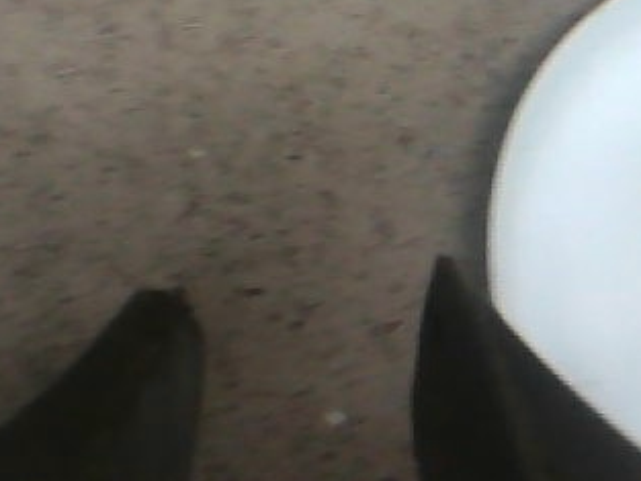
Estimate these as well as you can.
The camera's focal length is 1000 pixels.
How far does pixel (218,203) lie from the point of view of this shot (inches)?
about 9.4 in
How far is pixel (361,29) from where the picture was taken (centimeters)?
about 25.7 cm
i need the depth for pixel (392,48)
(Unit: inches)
about 10.1 in
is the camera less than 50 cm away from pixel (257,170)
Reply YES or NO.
YES
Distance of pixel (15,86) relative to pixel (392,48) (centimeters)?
about 9.5 cm
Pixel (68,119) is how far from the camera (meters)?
about 0.238 m
